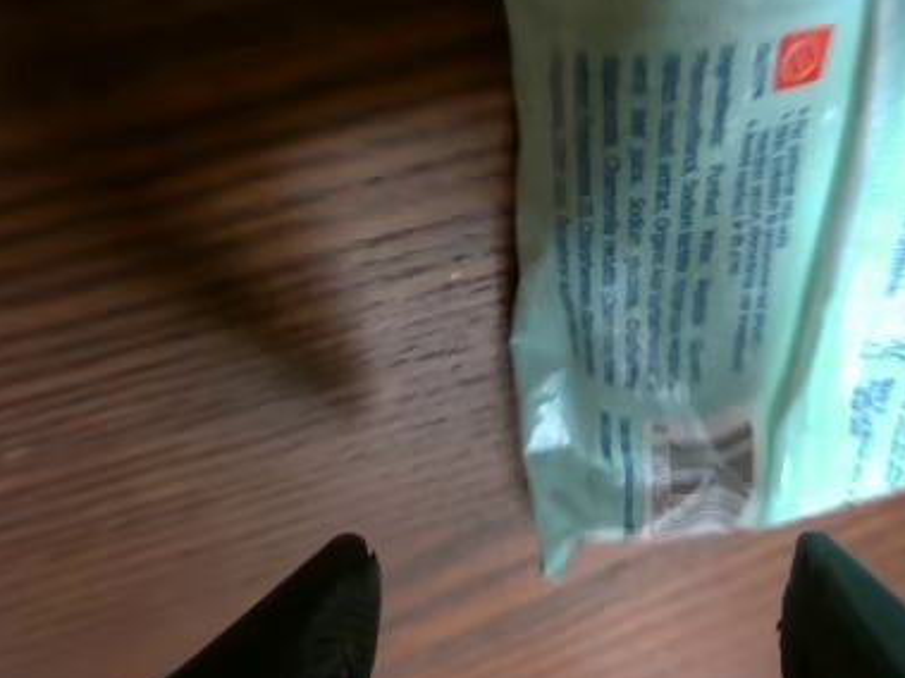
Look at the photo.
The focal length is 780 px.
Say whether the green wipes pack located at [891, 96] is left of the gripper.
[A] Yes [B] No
[B] No
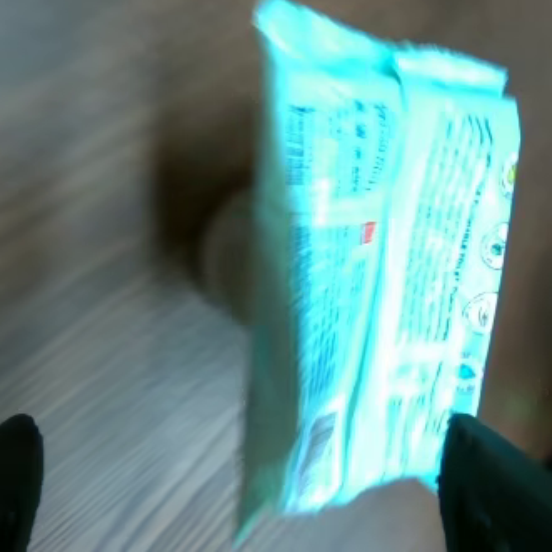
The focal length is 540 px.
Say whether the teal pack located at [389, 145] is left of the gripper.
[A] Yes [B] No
[B] No
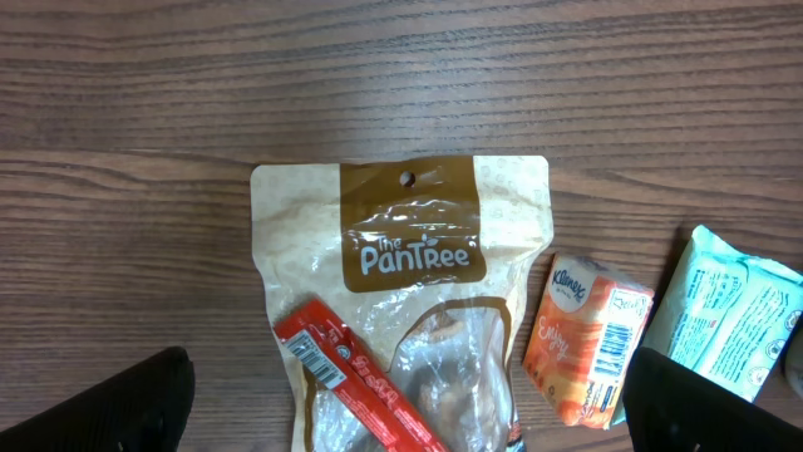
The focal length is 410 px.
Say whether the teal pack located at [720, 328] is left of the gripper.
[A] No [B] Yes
[A] No
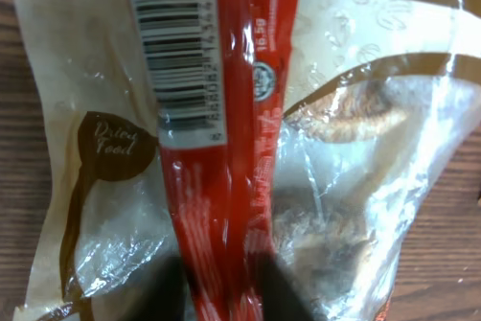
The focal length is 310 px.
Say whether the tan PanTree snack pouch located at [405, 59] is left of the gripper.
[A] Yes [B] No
[B] No
